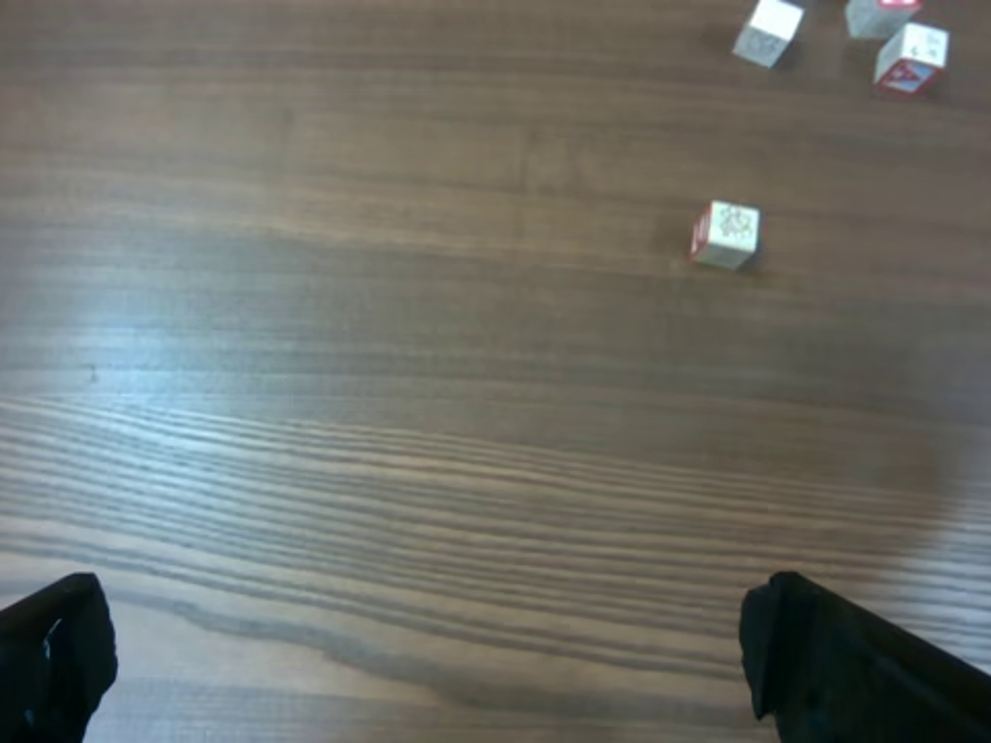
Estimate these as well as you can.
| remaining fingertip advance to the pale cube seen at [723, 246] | 13.1 in |
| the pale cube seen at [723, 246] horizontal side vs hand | right |
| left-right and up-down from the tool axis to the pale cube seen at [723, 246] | 6.9 in to the right, 1.5 in down |
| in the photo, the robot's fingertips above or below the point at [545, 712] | above |
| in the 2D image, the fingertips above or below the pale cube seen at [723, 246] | below |
